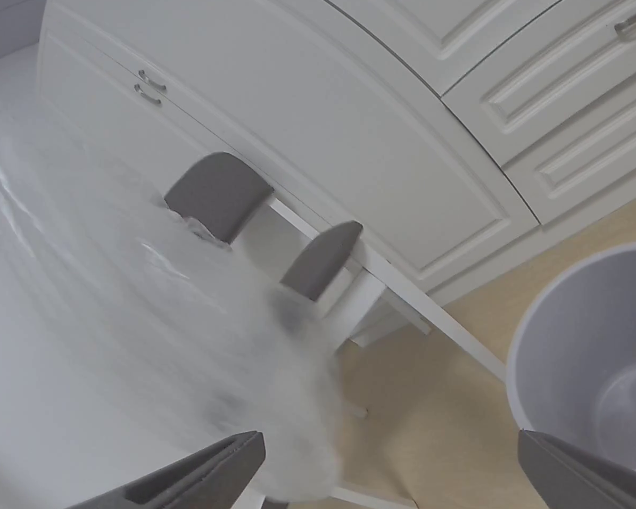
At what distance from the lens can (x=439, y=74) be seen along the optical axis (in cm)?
43.5

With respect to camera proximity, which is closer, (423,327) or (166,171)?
(423,327)

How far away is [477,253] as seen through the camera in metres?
0.617

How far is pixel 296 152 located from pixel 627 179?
747 millimetres

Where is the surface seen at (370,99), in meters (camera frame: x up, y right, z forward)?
(0.309, 0.090, 0.515)

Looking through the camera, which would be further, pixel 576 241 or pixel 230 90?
pixel 230 90

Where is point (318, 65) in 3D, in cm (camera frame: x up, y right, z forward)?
(37.6, -1.5, 51.1)

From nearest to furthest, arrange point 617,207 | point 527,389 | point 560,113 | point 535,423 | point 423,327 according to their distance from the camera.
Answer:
point 535,423 → point 527,389 → point 560,113 → point 617,207 → point 423,327

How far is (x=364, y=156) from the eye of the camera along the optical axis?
592 millimetres

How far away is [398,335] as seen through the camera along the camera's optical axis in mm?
889

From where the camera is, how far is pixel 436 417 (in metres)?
0.509

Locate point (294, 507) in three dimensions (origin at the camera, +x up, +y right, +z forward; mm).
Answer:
(-835, -130, 714)

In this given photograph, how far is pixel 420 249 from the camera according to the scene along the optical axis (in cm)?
67.8

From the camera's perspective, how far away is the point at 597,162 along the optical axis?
37.0 cm

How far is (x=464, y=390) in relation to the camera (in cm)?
49.2

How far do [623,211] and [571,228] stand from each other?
0.132 meters

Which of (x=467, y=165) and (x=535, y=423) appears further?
(x=467, y=165)

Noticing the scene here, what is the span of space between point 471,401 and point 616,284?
394 millimetres

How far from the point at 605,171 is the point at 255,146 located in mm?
787

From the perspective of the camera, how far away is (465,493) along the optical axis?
0.322 m

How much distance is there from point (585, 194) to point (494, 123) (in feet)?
0.851

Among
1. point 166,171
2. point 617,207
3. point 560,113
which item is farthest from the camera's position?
point 166,171

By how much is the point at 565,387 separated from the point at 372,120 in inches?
22.44
